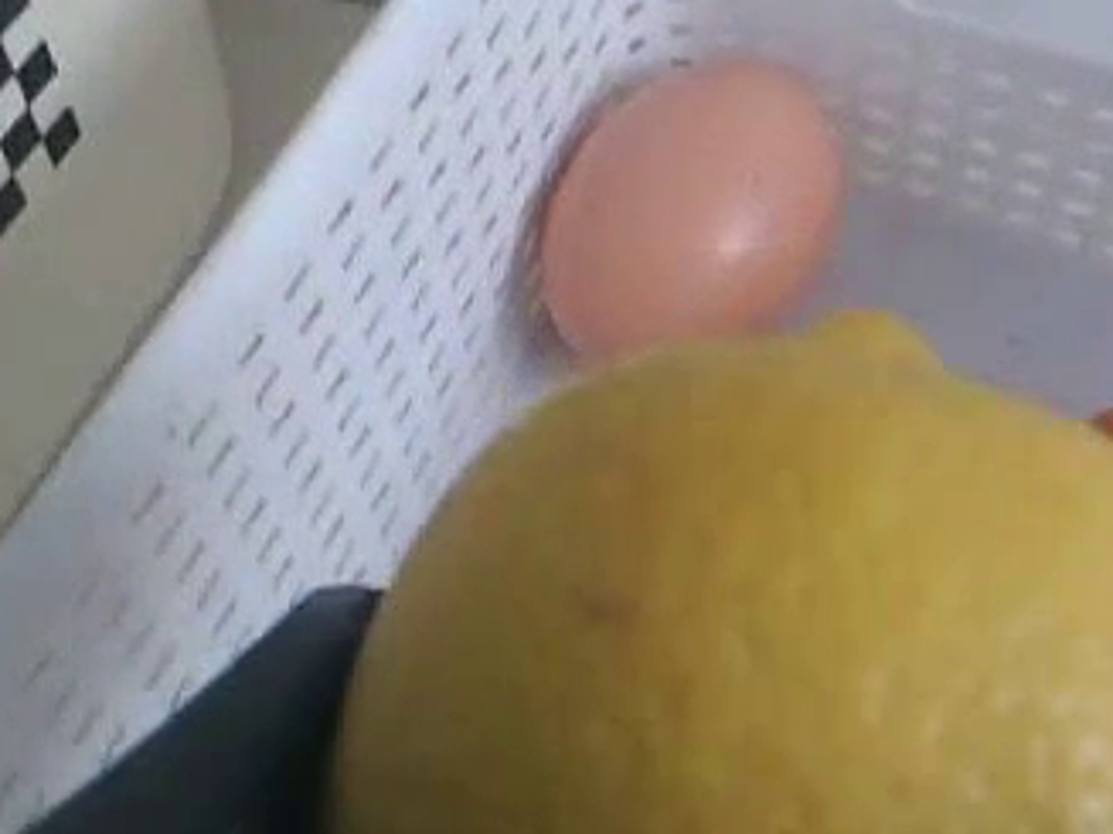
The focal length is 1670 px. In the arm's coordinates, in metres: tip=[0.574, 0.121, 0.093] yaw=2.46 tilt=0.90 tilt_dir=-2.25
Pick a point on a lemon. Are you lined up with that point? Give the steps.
Lemon: pixel (815, 651)
Going straight down, the gripper lands at: (794, 717)
Error right in the picture ≈ -0.001 m
Error up in the picture ≈ -0.007 m, after correcting for the viewing angle (in raw pixels, the point is above the landing spot)
Picture right, in the arm's axes = (cos(yaw), sin(yaw)) = (cos(2.46), sin(2.46)) = (-0.777, 0.630)
Picture up, in the arm's axes = (-sin(yaw), cos(yaw)) = (-0.630, -0.777)
Move = error right × picture right + error up × picture up = -0.001 × (-0.777, 0.630) + (-0.007) × (-0.630, -0.777) = (0.005, 0.005) m
Target = tip + move = (0.574, 0.121) + (0.005, 0.005) = (0.579, 0.126) m
Length of the move = √(0.005² + 0.005²) = 0.007 m
Lined up (within 0.02 m)? 0.007 < 0.02, so yes
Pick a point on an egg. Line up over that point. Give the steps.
Egg: pixel (689, 199)
Going straight down, the gripper lands at: (794, 717)
Error right in the picture ≈ -0.013 m
Error up in the picture ≈ 0.103 m
Picture right, in the arm's axes = (cos(yaw), sin(yaw)) = (cos(2.46), sin(2.46)) = (-0.777, 0.630)
Picture up, in the arm's axes = (-sin(yaw), cos(yaw)) = (-0.630, -0.777)
Move = error right × picture right + error up × picture up = -0.013 × (-0.777, 0.630) + 0.103 × (-0.630, -0.777) = (-0.055, -0.088) m
Target = tip + move = (0.574, 0.121) + (-0.055, -0.088) = (0.519, 0.033) m
Length of the move = √((-0.055)² + (-0.088)²) = 0.104 m
Lined up to begin with (within 0.02 m)? 0.104 ≥ 0.02, so no
